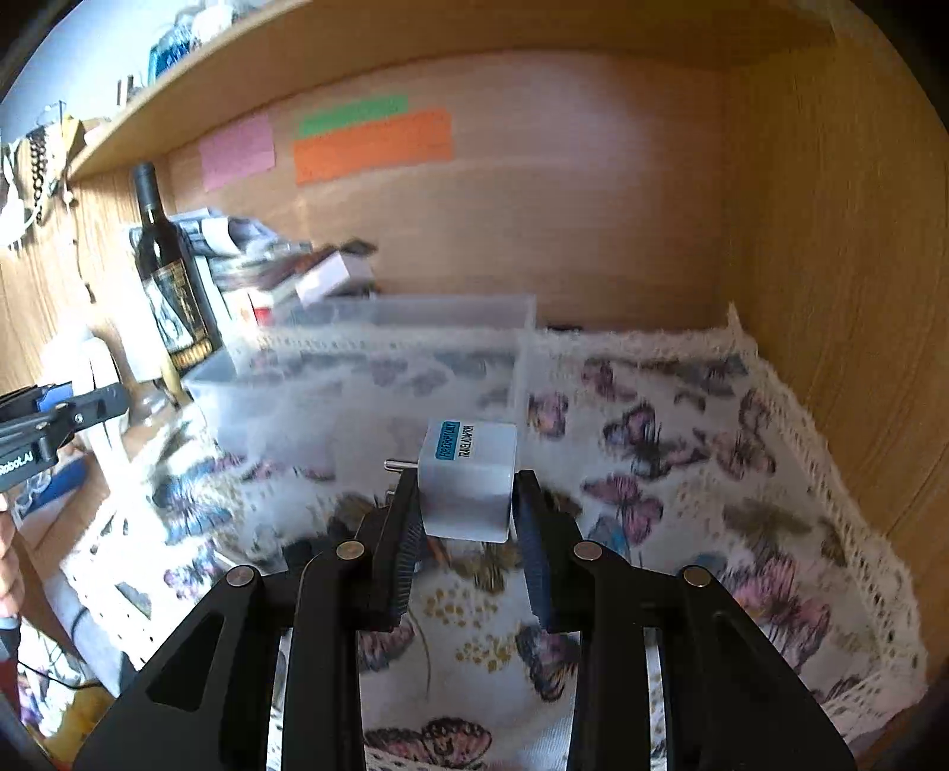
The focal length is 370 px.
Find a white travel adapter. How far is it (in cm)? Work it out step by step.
Pixel: (469, 481)
Edge pixels: (418, 476), (512, 484)
Span in pixels = √((512 − 418)² + (484 − 476)²) = 94 px
Actual span ≈ 2.8 cm
Distance from the camera = focal length × actual span / span in pixels = 370 × 2.8 / 94 = 11.0 cm
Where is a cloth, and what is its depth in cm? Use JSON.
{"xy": [682, 505], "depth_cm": 19.3}
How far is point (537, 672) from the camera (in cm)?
12.7
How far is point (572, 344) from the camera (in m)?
0.362
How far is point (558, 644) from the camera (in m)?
0.138
